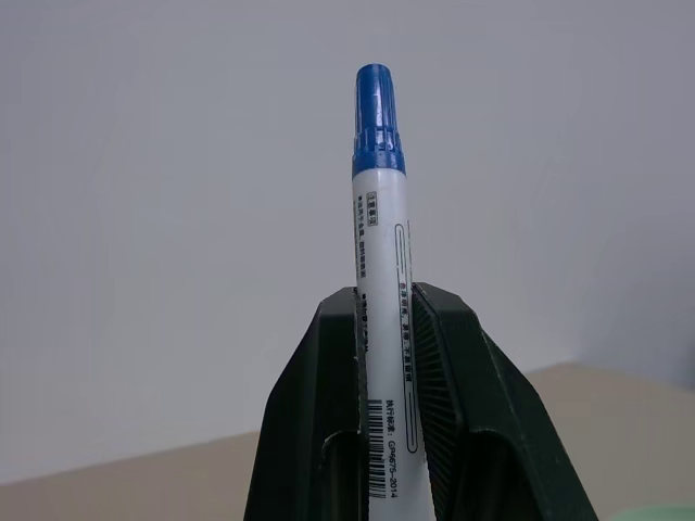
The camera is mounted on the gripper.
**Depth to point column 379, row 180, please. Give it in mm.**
99

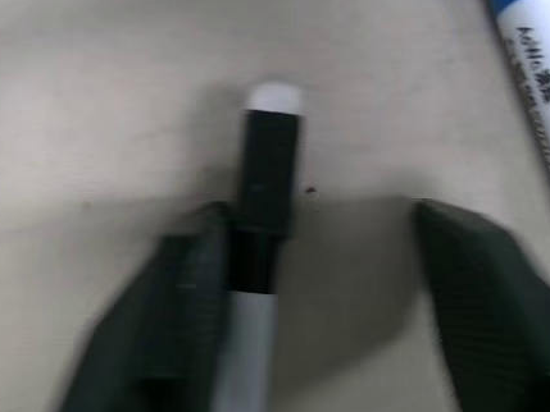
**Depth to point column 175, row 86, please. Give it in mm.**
107

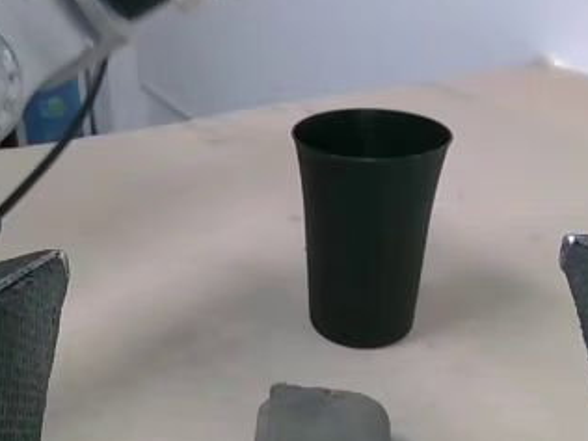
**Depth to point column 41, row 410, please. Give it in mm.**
90

